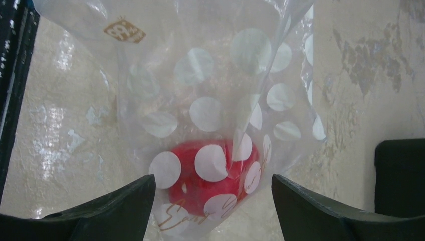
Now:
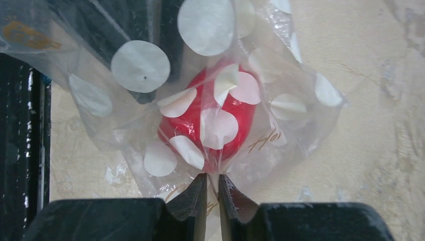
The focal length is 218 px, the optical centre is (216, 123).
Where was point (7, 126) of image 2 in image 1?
out of view
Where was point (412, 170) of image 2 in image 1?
[332, 157]
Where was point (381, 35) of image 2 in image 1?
[328, 55]
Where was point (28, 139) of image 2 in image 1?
[2, 59]
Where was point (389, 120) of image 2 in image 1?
[324, 117]
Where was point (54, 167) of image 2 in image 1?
[29, 95]
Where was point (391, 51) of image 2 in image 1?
[333, 69]
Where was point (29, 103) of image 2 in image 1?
[10, 21]
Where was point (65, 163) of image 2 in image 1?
[43, 93]
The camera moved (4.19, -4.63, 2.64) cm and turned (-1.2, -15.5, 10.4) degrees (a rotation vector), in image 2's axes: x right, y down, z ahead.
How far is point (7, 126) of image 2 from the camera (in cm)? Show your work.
In image 1: out of view, so can't triangulate
Estimated depth ≈ 20.2 cm
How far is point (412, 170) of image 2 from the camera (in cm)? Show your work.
In image 1: (332, 157)
Lens distortion: small
With the camera's turn undone = (332, 157) rotated by (1.2, 15.5, -10.4) degrees = (428, 127)
Shift in y = 127 - 170 = -43 px
Pixels from centre = 127 - 123 = 4 px
Depth = (focal length · move down - pixels from centre · move ahead) / shift = (218 · (-4.63) - 4 · 2.64) / (-43) = (-1009.34 - 10.56) / (-43) = -1019.9 / (-43) = 23.7 cm
